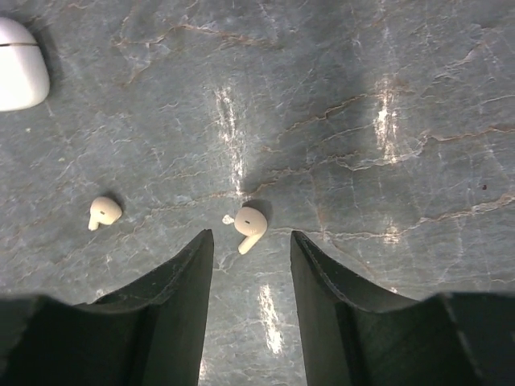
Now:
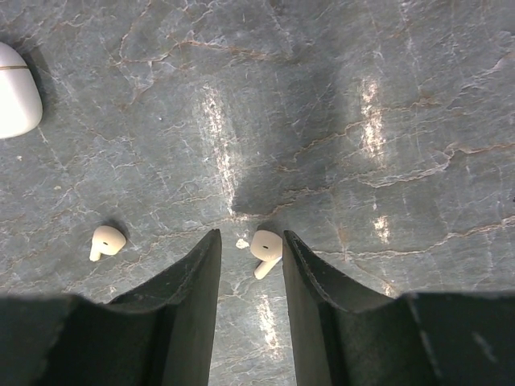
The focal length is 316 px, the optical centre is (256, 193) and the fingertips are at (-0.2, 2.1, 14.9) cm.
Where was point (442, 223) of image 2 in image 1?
[415, 207]
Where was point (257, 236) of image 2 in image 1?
[241, 212]
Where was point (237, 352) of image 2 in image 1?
[222, 325]
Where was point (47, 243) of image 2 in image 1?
[50, 211]
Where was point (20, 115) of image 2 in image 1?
[28, 89]
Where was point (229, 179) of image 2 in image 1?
[217, 157]
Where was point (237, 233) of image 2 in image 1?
[223, 209]
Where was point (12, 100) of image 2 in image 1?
[21, 74]
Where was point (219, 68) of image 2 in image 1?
[210, 52]
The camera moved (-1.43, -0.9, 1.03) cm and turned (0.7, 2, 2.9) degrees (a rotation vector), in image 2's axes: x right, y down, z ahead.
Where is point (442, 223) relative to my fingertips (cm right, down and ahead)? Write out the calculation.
Match in image 1: (415, 207)
Lens distortion: small
With the camera's turn undone = (415, 207) rotated by (-0.7, -2, -2.9) degrees = (402, 203)
Disparity in x = 402 - 442 = -40 px
Pixels from centre = 402 - 256 = 146 px
Depth = (focal length * move right - pixels from centre * move ahead) / disparity = (316 * (-1.43) - 146 * 1.03) / (-40) = (-451.88 - 150.38) / (-40) = -602.26 / (-40) = 15.1 cm
Right of the camera = (x - centre x) * depth / focal length = (442 - 256) * 15.1 / 316 = 8.9 cm
Down from the camera = (y - centre y) * depth / focal length = (223 - 193) * 15.1 / 316 = 1.4 cm
From the fingertips = (right, down, depth) - fingertips = (8.9, 1.4, 15.1) - (-0.2, 2.1, 14.9) = (9.1, -0.7, 0.2) cm
Is that point where the fingertips would close? no
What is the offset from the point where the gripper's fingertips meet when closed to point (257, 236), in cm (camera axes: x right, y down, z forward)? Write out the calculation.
Match in image 1: (241, 212)
Lens distortion: small
With the camera's turn undone = (241, 212) rotated by (-0.7, -2, -2.9) degrees = (231, 217)
Disparity in x = 231 - 257 = -26 px
Pixels from centre = 231 - 256 = -25 px
Depth = (focal length * move right - pixels from centre * move ahead) / disparity = (316 * (-1.43) - (-25) * 1.03) / (-26) = (-451.88 - (-25.75)) / (-26) = -426.13 / (-26) = 16.4 cm
Right of the camera = (x - centre x) * depth / focal length = (257 - 256) * 16.4 / 316 = 0.1 cm
Down from the camera = (y - centre y) * depth / focal length = (236 - 193) * 16.4 / 316 = 2.2 cm
From the fingertips = (right, down, depth) - fingertips = (0.1, 2.2, 16.4) - (-0.2, 2.1, 14.9) = (0.3, 0.1, 1.5) cm
Is that point where the fingertips would close? maybe
